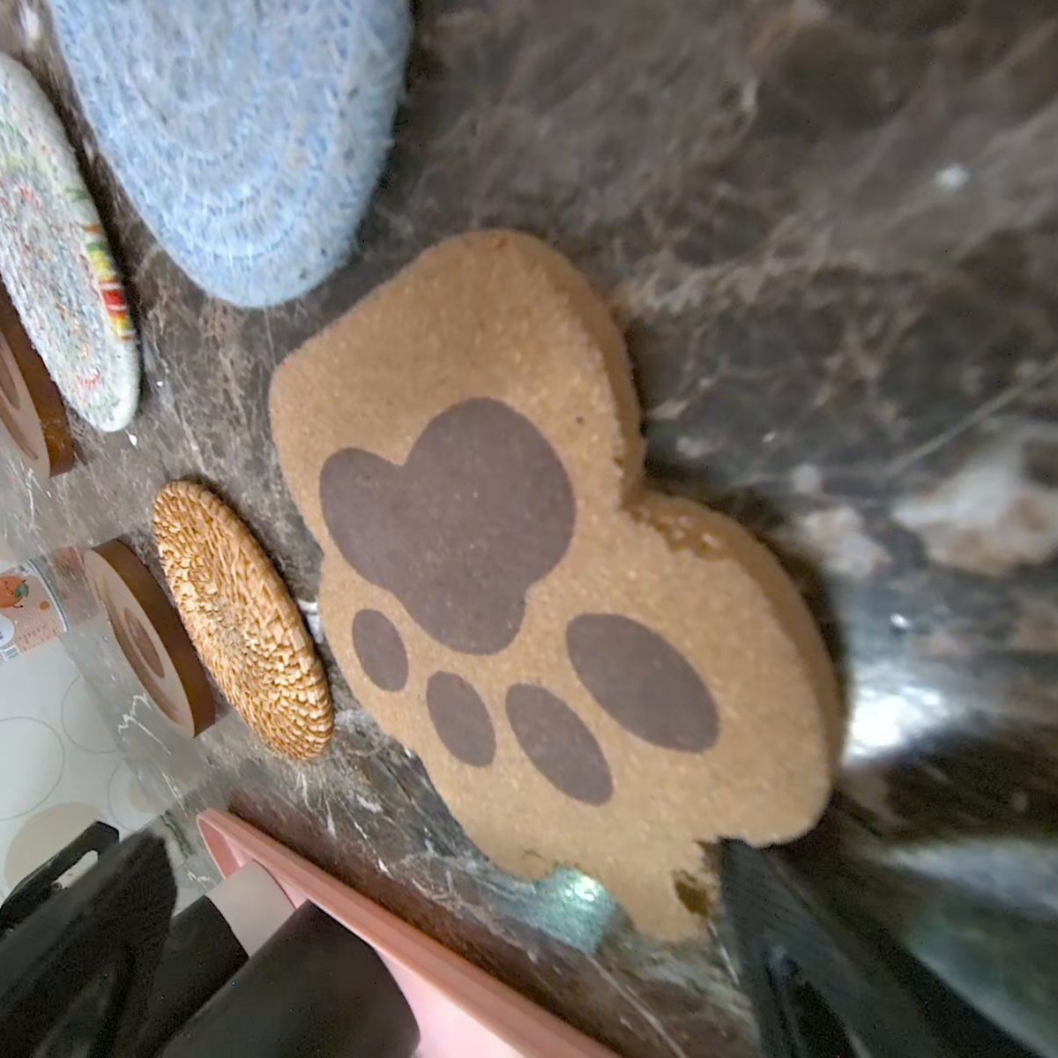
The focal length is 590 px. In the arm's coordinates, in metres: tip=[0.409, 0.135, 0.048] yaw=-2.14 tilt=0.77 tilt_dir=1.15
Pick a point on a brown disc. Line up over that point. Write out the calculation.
Brown disc: at (235, 604)
Where the gripper would land: (549, 747)
Offset right in the image ≈ -0.125 m
Offset up in the image ≈ -0.038 m (measured in the arm's xy plane; from this camera angle, the point appears above the landing spot)
Image right, in the arm's axes = (cos(yaw), sin(yaw)) = (cos(-2.14), sin(-2.14)) = (-0.539, -0.842)
Image up, in the arm's axes = (-sin(yaw), cos(yaw)) = (0.842, -0.539)
Move = offset right × image right + offset up × image up = -0.125 × (-0.539, -0.842) + (-0.038) × (0.842, -0.539) = (0.035, 0.126) m
Goal = tip + move = (0.409, 0.135) + (0.035, 0.126) = (0.444, 0.261) m
Distance to move = √(0.035² + 0.126²) = 0.131 m
Lined up before moving (within 0.02 m)? 0.131 ≥ 0.02, so no
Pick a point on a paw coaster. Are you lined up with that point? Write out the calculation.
Paw coaster: at (570, 633)
Where the gripper would land: (549, 747)
Offset right in the image ≈ 0.001 m
Offset up in the image ≈ 0.027 m
Image right, in the arm's axes = (cos(yaw), sin(yaw)) = (cos(-2.14), sin(-2.14)) = (-0.539, -0.842)
Image up, in the arm's axes = (-sin(yaw), cos(yaw)) = (0.842, -0.539)
Move = offset right × image right + offset up × image up = 0.001 × (-0.539, -0.842) + 0.027 × (0.842, -0.539) = (0.022, -0.015) m
Goal = tip + move = (0.409, 0.135) + (0.022, -0.015) = (0.431, 0.120) m
Distance to move = √(0.022² + (-0.015)²) = 0.027 m
Lined up (within 0.02 m)? 0.027 ≥ 0.02, so no
